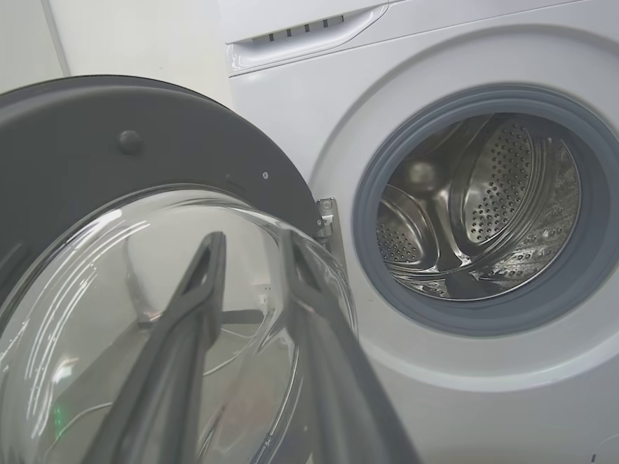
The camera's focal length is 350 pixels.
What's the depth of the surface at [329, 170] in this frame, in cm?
About 47.7 cm

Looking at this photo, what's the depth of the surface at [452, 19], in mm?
About 391 mm

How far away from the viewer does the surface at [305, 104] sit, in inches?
About 17.0 in

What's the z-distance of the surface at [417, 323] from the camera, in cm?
About 53.8 cm

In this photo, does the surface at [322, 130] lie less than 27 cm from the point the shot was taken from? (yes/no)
No

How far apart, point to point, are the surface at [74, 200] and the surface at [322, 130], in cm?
About 31.6 cm

